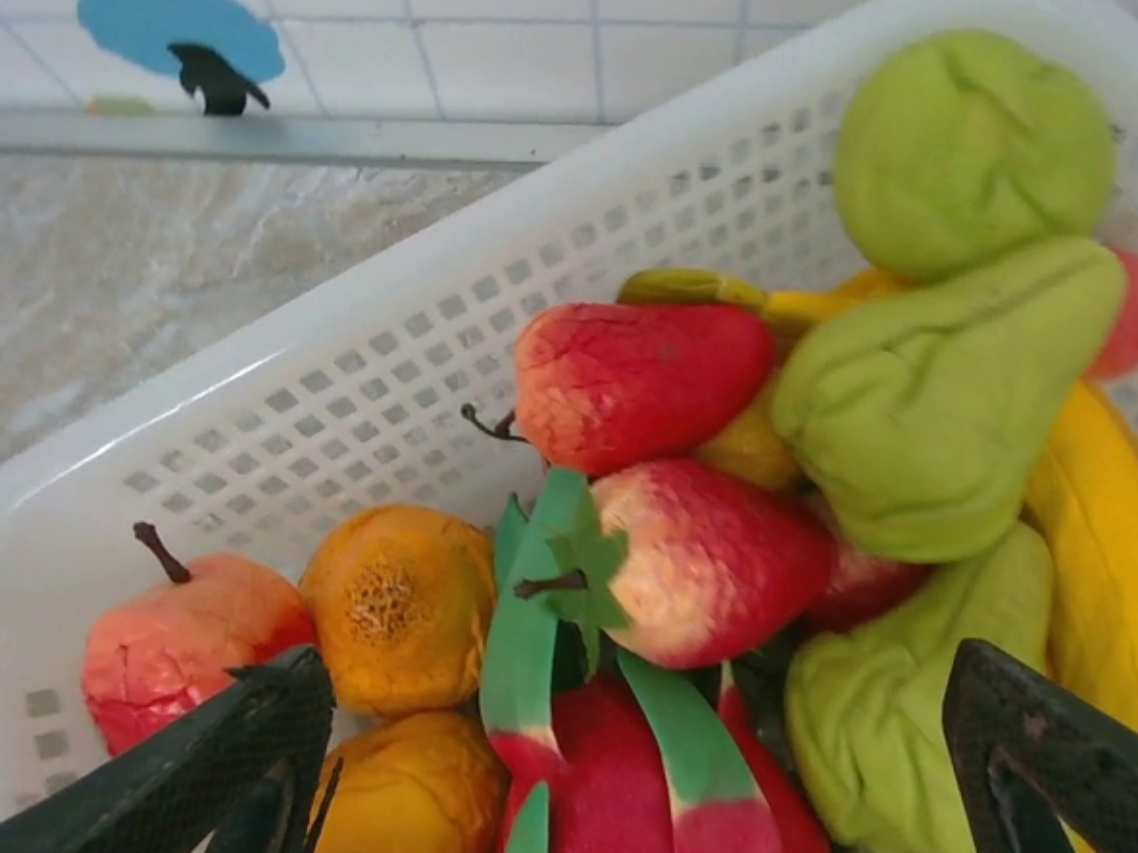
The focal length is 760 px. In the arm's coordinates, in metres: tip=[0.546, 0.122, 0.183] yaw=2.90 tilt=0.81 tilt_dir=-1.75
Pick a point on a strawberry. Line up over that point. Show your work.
Strawberry: at (712, 561)
Spot straight below the gripper: (664, 684)
Gap right in the picture ~ 0.012 m
Gap up in the picture ~ 0.027 m
Picture right, in the arm's axes = (cos(yaw), sin(yaw)) = (cos(2.90), sin(2.90)) = (-0.971, 0.239)
Picture up, in the arm's axes = (-sin(yaw), cos(yaw)) = (-0.239, -0.971)
Move = gap right * picture right + gap up * picture up = 0.012 * (-0.971, 0.239) + 0.027 * (-0.239, -0.971) = (-0.018, -0.023) m
New position = tip + move = (0.546, 0.122) + (-0.018, -0.023) = (0.528, 0.099) m
Length of the move = sqrt((-0.018)**2 + (-0.023)**2) = 0.029 m
Lined up already (within 0.02 m)? 0.029 >= 0.02, so no
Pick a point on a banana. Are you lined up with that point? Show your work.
Banana: at (1125, 542)
Spot straight below the gripper: (664, 684)
Gap right in the picture ~ 0.116 m
Gap up in the picture ~ 0.033 m
Picture right, in the arm's axes = (cos(yaw), sin(yaw)) = (cos(2.90), sin(2.90)) = (-0.971, 0.239)
Picture up, in the arm's axes = (-sin(yaw), cos(yaw)) = (-0.239, -0.971)
Move = gap right * picture right + gap up * picture up = 0.116 * (-0.971, 0.239) + 0.033 * (-0.239, -0.971) = (-0.121, -0.004) m
New position = tip + move = (0.546, 0.122) + (-0.121, -0.004) = (0.425, 0.118) m
Length of the move = sqrt((-0.121)**2 + (-0.004)**2) = 0.121 m
Lined up (within 0.02 m)? 0.121 >= 0.02, so no
